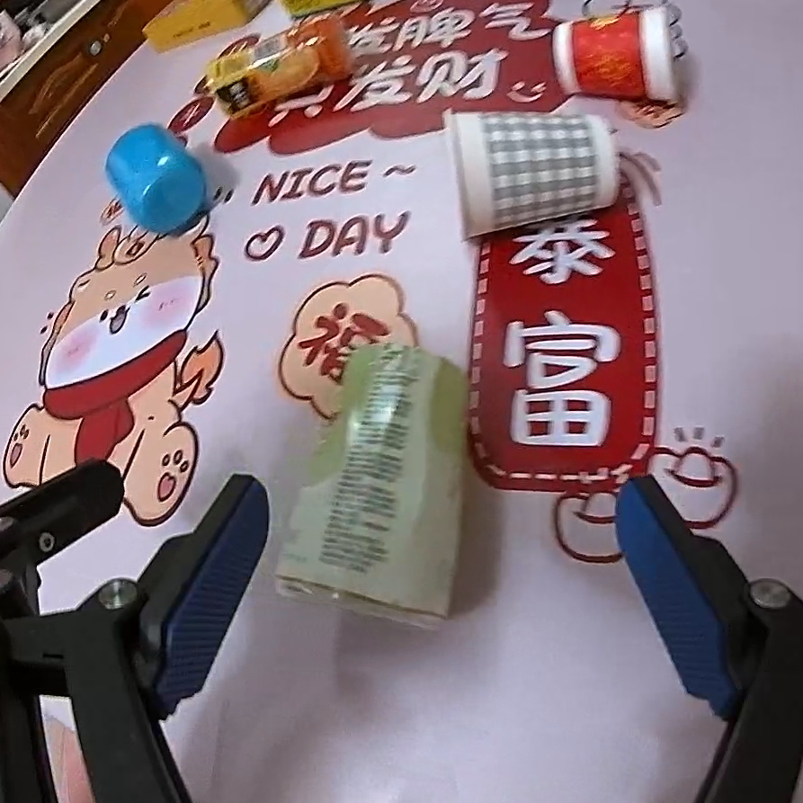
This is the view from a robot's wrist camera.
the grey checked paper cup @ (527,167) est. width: 5.7 cm.
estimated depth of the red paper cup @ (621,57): 30.9 cm.
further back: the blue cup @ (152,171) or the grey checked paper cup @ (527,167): The blue cup.
